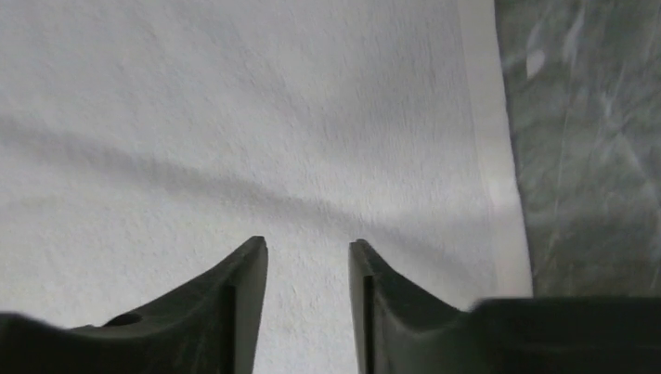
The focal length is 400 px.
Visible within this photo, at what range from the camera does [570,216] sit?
19.5 cm

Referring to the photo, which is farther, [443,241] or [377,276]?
[443,241]

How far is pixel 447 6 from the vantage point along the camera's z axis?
7.19 inches

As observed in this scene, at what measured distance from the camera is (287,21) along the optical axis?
0.644ft

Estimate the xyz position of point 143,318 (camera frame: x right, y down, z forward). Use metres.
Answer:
(-0.035, 0.024, 0.073)

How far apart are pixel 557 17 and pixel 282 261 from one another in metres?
0.18

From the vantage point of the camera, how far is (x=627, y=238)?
7.60 inches

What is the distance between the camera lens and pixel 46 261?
10.22 inches

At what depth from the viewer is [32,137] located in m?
0.24

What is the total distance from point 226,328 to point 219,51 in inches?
6.21

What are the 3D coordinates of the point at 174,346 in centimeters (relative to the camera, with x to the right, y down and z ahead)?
(-2.4, 2.4, 6.0)

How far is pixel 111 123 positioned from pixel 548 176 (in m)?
0.23

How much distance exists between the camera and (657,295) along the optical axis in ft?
0.65

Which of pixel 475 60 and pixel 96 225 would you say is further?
pixel 96 225

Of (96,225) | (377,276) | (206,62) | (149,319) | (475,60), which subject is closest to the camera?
(149,319)

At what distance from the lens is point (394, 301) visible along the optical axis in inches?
3.32

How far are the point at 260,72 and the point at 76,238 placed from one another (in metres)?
0.16

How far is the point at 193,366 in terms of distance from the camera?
6.7 centimetres

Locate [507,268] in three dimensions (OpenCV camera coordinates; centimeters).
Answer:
(9.1, 4.2, 20.7)

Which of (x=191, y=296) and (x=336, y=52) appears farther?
(x=336, y=52)

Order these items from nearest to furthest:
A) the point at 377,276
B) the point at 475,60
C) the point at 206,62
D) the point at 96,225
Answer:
the point at 377,276, the point at 475,60, the point at 206,62, the point at 96,225

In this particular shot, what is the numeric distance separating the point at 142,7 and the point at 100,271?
16.2 cm

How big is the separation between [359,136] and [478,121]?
5.7 centimetres
